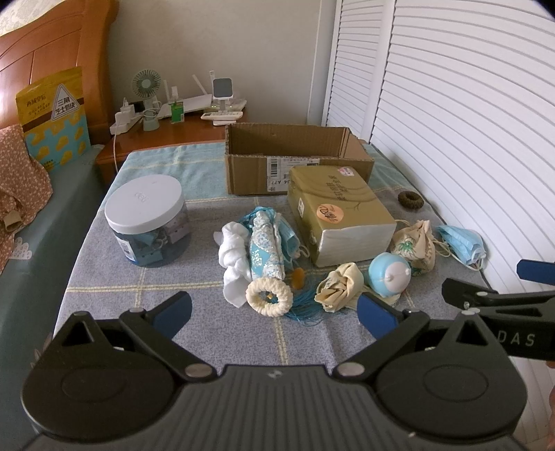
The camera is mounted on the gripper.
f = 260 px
<question>depth of the surface at (189, 289)</question>
<answer>Approx. 26.3 centimeters.</answer>
<question>depth of the surface at (300, 50)</question>
<answer>Approx. 83.0 centimeters.</answer>
<question>depth of the surface at (211, 109)</question>
<answer>Approx. 81.5 centimeters.</answer>
<question>depth of the surface at (370, 193)</question>
<answer>Approx. 30.5 centimeters.</answer>
<question>depth of the surface at (108, 306)</question>
<answer>Approx. 23.5 centimeters.</answer>
<question>depth of the surface at (212, 289)</question>
<answer>Approx. 26.5 centimeters.</answer>
